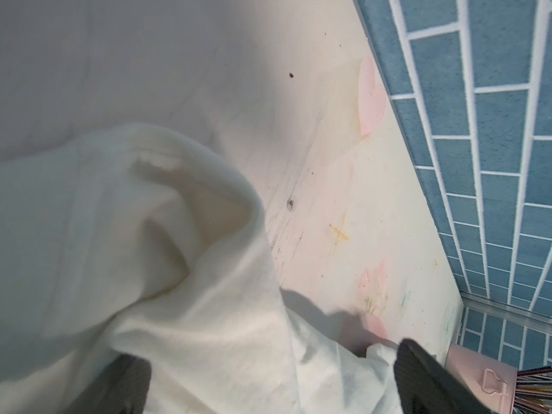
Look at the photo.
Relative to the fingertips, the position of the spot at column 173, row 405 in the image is lower.
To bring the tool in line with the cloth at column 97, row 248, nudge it left.
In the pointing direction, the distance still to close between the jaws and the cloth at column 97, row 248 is 0.6cm.
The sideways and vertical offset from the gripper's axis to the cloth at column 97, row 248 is 4.9cm to the left and 3.6cm up.
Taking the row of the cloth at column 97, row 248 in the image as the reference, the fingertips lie below it.
